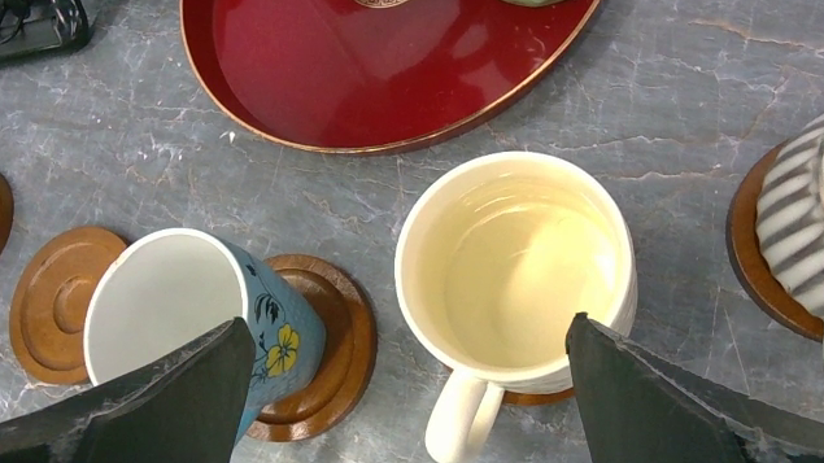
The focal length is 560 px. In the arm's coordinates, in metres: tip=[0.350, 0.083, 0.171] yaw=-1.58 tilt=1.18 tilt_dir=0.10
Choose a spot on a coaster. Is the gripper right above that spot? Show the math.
Coaster: pixel (68, 266)
Where the gripper would land: (457, 359)
Offset right in the image: about -0.291 m
Offset up in the image: about 0.083 m
Image right, in the arm's axes = (cos(yaw), sin(yaw)) = (cos(-1.58), sin(-1.58)) = (-0.009, -1.000)
Image up, in the arm's axes = (-sin(yaw), cos(yaw)) = (1.000, -0.009)
Move = offset right * image right + offset up * image up = -0.291 * (-0.009, -1.000) + 0.083 * (1.000, -0.009) = (0.086, 0.290) m
Target = tip + move = (0.350, 0.083) + (0.086, 0.290) = (0.436, 0.373) m
Distance to move = sqrt(0.086^2 + 0.290^2) = 0.302 m
Lined up (within 0.02 m)? 0.302 >= 0.02, so no
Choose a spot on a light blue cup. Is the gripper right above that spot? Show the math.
Light blue cup: pixel (182, 282)
Where the gripper would land: (457, 359)
Offset right in the image: about -0.134 m
Offset up in the image: about 0.042 m
Image right, in the arm's axes = (cos(yaw), sin(yaw)) = (cos(-1.58), sin(-1.58)) = (-0.009, -1.000)
Image up, in the arm's axes = (-sin(yaw), cos(yaw)) = (1.000, -0.009)
Move = offset right * image right + offset up * image up = -0.134 * (-0.009, -1.000) + 0.042 * (1.000, -0.009) = (0.043, 0.134) m
Target = tip + move = (0.350, 0.083) + (0.043, 0.134) = (0.393, 0.217) m
Distance to move = sqrt(0.043^2 + 0.134^2) = 0.141 m
Lined up (within 0.02 m)? 0.141 >= 0.02, so no
